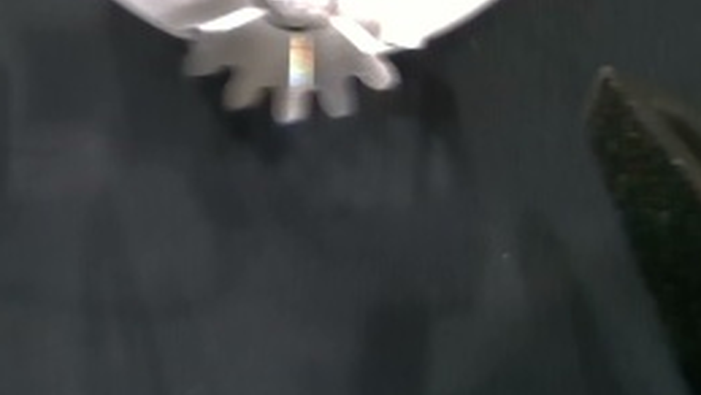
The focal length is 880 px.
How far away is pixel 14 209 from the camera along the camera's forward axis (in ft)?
0.629

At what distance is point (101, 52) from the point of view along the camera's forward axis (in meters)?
0.189

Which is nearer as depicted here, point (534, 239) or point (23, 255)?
point (23, 255)

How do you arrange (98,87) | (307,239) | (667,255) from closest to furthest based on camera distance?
1. (667,255)
2. (98,87)
3. (307,239)

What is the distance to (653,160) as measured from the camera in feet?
0.379

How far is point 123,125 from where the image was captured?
7.65 inches

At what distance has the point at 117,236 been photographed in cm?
19.9

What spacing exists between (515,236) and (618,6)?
60 mm

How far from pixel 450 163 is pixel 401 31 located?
1.56 inches

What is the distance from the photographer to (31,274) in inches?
7.71

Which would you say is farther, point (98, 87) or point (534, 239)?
point (534, 239)

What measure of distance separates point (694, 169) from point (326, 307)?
12.0 cm

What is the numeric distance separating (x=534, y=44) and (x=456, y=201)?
0.136 feet

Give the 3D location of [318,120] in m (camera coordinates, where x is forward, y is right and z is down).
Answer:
(0.206, -0.008, -0.018)

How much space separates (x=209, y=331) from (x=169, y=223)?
2.8cm

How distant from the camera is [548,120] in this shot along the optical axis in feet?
0.725

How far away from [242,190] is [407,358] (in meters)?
0.059

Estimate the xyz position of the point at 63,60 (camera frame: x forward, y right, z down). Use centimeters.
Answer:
(18.8, -6.4, -3.0)

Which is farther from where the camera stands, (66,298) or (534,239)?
(534,239)

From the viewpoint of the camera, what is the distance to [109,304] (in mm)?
202

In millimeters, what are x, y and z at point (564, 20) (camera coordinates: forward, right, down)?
(217, 49, -42)

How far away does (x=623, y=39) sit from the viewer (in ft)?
0.728

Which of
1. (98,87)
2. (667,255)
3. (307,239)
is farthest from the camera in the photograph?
(307,239)
